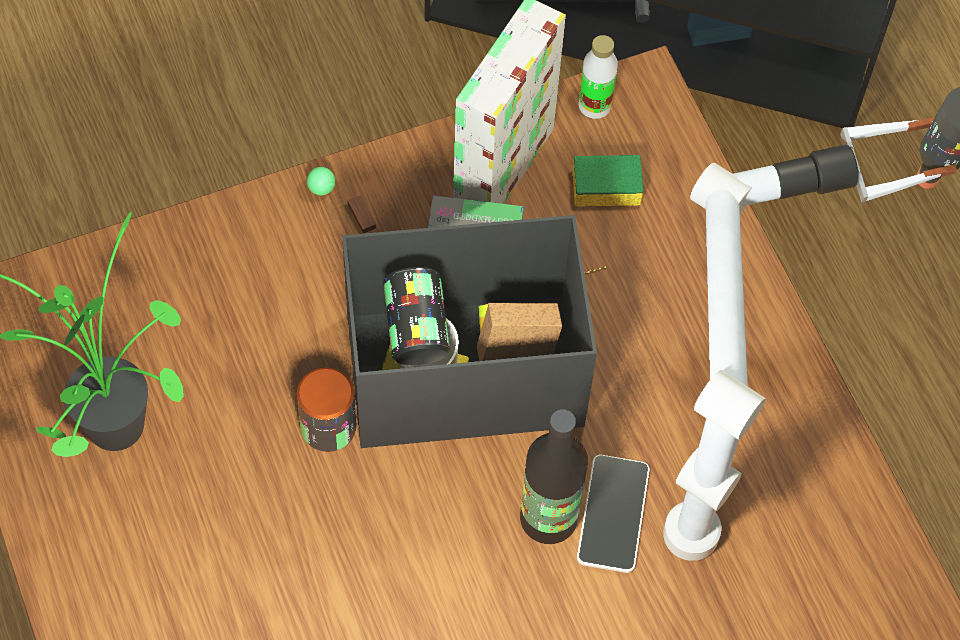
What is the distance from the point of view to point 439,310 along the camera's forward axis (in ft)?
8.749

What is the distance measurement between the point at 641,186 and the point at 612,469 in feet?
1.381

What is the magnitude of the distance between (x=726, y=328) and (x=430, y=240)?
1.508 feet

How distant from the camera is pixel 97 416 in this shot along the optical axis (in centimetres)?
268.5

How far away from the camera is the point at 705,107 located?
4.032m

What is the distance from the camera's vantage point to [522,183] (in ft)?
9.757

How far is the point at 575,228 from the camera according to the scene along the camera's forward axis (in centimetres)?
268.9

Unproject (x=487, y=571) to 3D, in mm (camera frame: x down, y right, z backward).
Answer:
(324, 10, -2705)

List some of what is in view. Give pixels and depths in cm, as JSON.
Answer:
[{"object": "sponge", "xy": [607, 180], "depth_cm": 293.5}, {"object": "can", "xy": [326, 409], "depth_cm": 268.3}]

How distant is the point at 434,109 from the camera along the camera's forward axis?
4.014m

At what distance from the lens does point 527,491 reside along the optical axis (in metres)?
2.621

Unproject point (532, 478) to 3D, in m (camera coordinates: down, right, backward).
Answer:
(0.194, 0.064, -2.570)

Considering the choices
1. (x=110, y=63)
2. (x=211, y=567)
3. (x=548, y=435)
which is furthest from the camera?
(x=110, y=63)

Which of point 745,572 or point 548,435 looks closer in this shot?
point 548,435

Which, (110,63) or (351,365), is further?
(110,63)

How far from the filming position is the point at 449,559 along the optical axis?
271.1 cm

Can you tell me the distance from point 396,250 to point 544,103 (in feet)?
1.104

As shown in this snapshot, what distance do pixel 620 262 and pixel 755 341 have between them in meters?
0.218
